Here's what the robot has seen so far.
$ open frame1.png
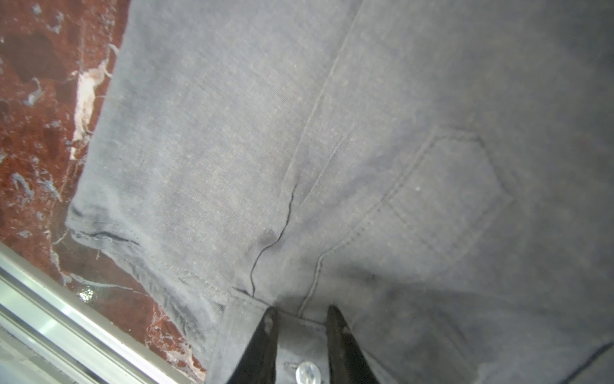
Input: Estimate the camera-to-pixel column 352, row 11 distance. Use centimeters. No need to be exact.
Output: about 8 centimeters
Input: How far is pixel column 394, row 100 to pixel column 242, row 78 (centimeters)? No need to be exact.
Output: about 6 centimeters
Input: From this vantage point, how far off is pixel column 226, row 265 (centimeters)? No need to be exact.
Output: about 11 centimeters
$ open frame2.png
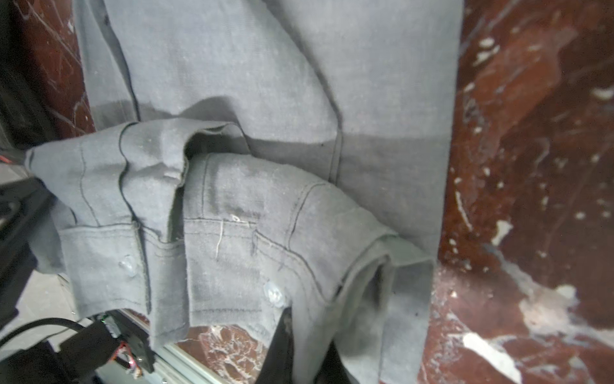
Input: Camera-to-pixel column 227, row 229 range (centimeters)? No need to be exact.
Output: about 10 centimeters
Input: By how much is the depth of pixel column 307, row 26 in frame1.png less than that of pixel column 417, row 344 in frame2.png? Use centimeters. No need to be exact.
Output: 3 centimeters
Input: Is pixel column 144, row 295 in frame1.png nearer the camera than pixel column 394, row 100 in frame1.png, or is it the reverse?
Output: pixel column 394, row 100 in frame1.png
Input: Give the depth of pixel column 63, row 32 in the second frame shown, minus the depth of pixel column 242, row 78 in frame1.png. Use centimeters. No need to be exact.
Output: 11 centimeters
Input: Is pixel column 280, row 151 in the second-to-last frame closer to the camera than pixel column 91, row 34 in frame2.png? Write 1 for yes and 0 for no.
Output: 1
